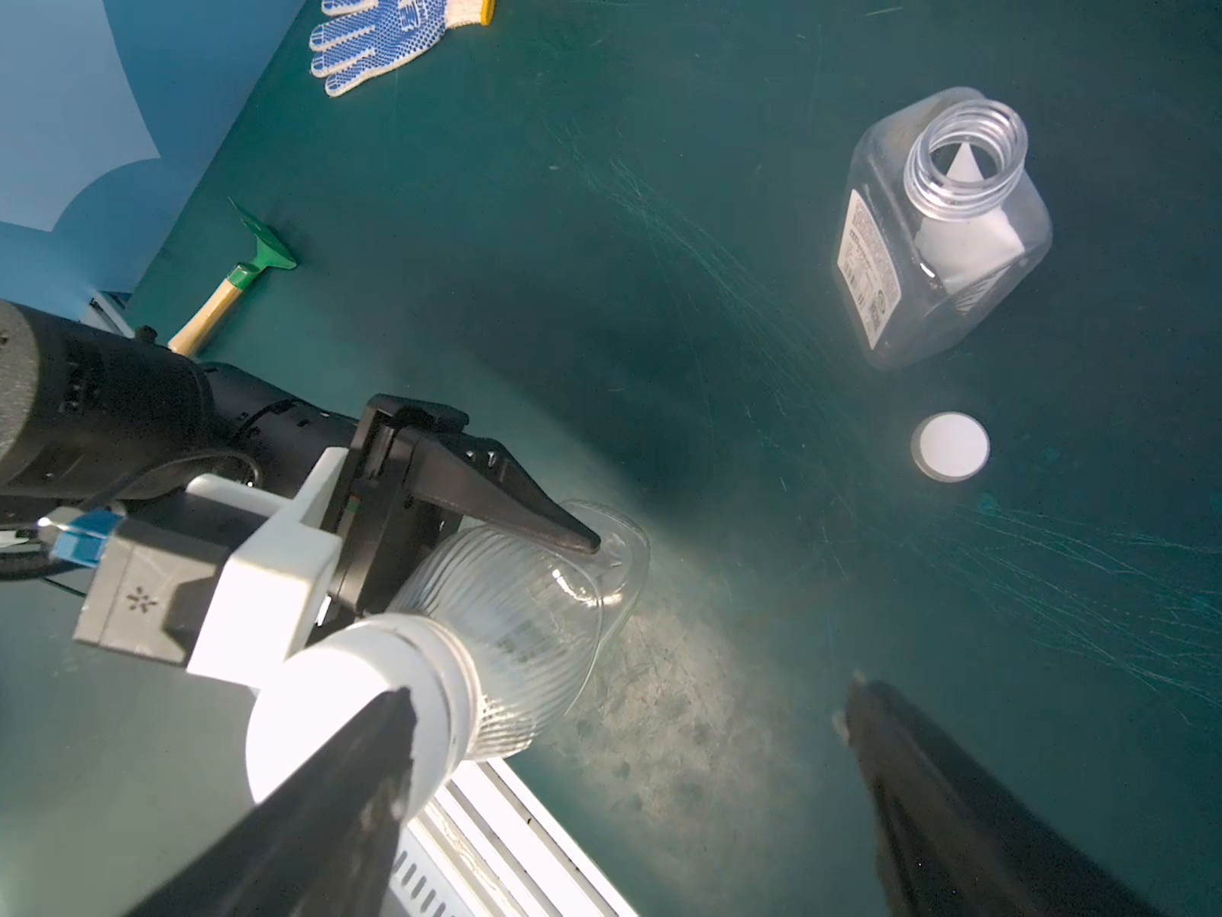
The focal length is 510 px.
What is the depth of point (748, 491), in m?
0.359
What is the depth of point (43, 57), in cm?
47.2
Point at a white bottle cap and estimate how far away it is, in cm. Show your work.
Pixel: (951, 441)
Edge pixels: (950, 412), (950, 481)
Size in the image = 481 - 412 = 69 px
Real size ≈ 4.0 cm
Depth = focal length × real size / size in the image = 510 × 4.0 / 69 = 29.6 cm
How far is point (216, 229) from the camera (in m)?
0.567
